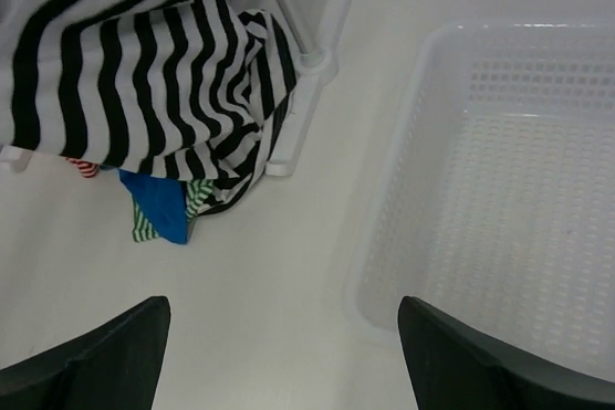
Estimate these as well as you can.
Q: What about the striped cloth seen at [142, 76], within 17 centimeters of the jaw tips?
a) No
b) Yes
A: a) No
